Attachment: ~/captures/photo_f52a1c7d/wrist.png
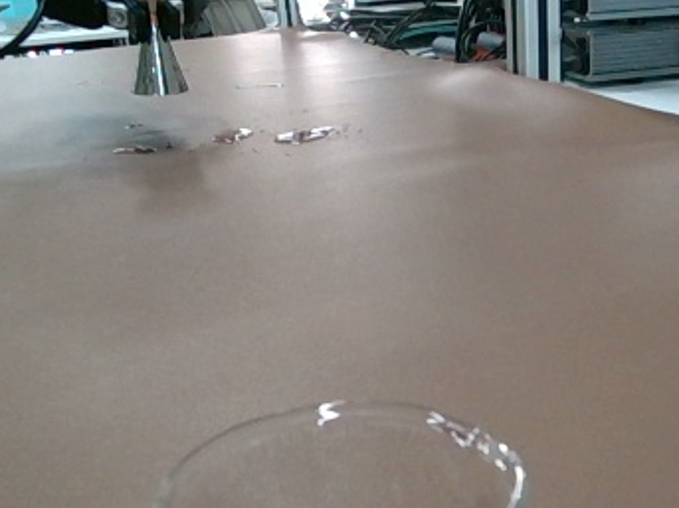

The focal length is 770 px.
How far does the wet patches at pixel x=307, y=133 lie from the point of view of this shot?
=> Approx. 63.1 cm
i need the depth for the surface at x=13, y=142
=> Approx. 71.8 cm
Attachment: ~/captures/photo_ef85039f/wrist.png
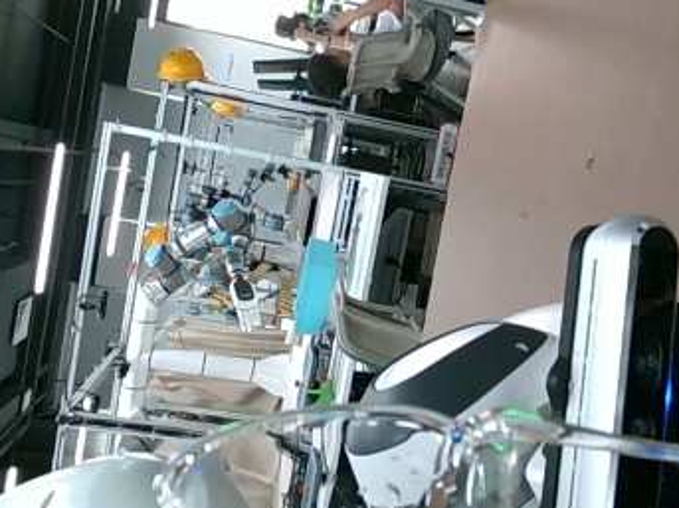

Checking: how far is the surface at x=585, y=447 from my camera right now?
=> Approx. 22.0 cm
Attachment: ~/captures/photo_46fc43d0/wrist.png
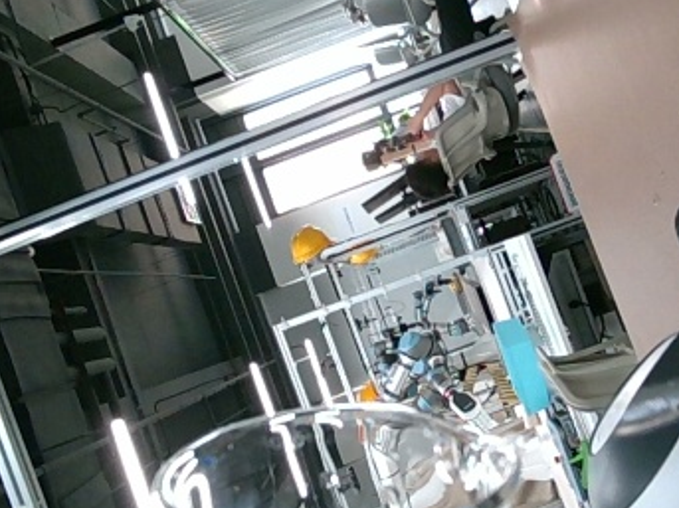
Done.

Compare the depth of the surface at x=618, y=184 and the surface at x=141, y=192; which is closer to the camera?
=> The surface at x=618, y=184
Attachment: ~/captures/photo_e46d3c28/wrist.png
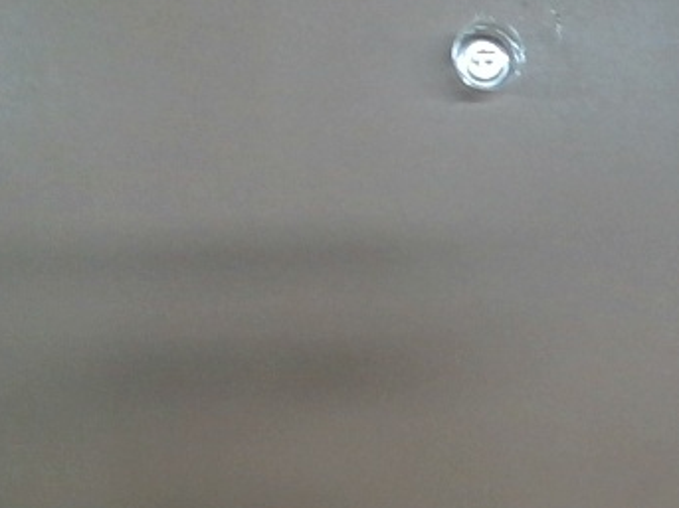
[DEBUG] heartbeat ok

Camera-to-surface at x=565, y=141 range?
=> Approx. 56.1 cm
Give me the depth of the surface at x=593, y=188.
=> Approx. 56.4 cm
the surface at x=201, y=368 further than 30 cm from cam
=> Yes
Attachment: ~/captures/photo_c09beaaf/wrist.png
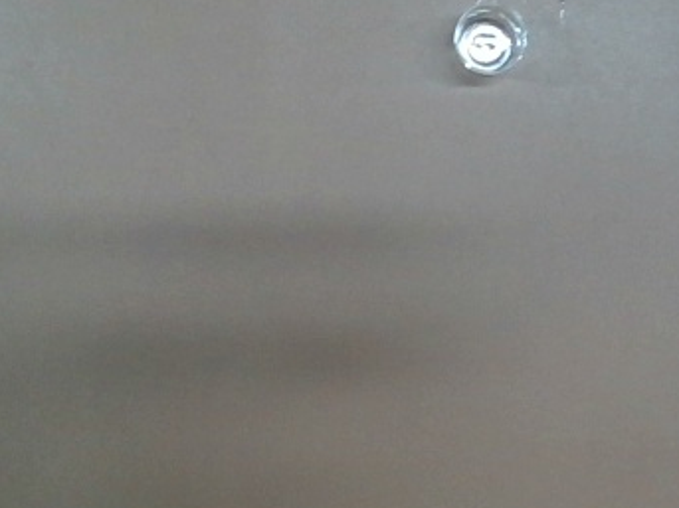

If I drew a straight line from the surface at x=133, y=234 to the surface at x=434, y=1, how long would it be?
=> Approx. 29.2 cm
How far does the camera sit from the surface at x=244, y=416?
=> Approx. 63.4 cm
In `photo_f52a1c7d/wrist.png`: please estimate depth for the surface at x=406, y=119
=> Approx. 64.9 cm
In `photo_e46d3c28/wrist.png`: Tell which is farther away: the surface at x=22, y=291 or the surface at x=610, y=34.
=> The surface at x=22, y=291
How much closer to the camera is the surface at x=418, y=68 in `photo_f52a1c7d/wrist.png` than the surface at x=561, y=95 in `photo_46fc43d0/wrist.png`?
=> 25.8 cm
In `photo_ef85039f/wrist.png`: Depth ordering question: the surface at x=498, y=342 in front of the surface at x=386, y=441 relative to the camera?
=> No
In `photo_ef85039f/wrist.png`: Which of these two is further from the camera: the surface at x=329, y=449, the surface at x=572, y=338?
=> The surface at x=572, y=338
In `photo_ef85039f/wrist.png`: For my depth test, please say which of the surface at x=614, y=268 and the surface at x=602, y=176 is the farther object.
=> The surface at x=602, y=176
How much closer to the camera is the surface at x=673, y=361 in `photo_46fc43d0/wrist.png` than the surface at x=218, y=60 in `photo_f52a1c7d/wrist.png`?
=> 92.2 cm
